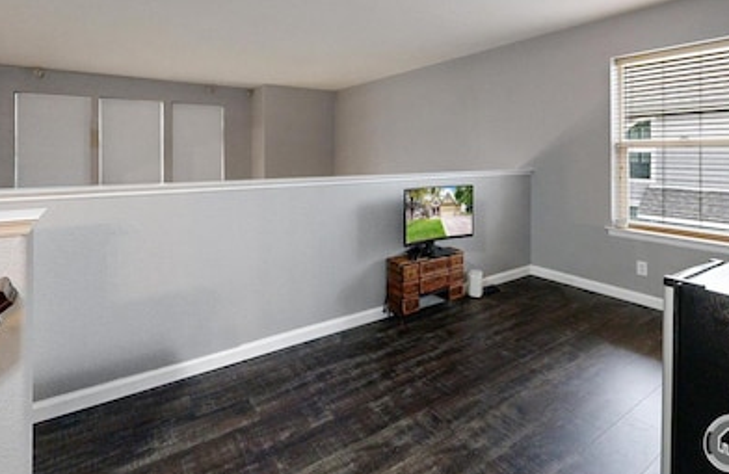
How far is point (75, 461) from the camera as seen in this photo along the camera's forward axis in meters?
1.63

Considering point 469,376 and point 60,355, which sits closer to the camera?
point 60,355

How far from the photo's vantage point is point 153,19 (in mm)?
3192

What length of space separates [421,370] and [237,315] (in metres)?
1.15

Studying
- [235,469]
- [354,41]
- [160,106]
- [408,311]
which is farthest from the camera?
[160,106]

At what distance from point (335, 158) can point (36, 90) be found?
451 centimetres

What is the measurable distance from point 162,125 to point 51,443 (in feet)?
17.1

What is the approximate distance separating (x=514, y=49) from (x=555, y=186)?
1536mm

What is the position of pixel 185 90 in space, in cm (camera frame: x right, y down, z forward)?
(-289, -237, 595)

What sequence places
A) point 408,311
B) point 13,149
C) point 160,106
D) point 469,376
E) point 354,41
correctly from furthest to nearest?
1. point 160,106
2. point 13,149
3. point 354,41
4. point 408,311
5. point 469,376

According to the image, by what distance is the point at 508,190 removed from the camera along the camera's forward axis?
408 centimetres

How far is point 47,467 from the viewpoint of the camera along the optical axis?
5.21 feet

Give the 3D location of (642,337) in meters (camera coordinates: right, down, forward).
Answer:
(1.91, 0.67, 2.99)

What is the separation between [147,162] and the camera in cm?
582

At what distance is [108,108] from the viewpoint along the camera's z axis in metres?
5.39

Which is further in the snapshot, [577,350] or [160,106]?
[160,106]

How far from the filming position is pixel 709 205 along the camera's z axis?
329cm

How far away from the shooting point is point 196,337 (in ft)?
7.50

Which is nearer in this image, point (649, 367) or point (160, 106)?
point (649, 367)

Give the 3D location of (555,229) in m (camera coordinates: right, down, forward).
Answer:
(1.89, -0.11, 4.16)

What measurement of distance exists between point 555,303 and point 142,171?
569 centimetres

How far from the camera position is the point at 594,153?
3758 millimetres

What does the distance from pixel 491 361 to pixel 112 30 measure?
4.26m
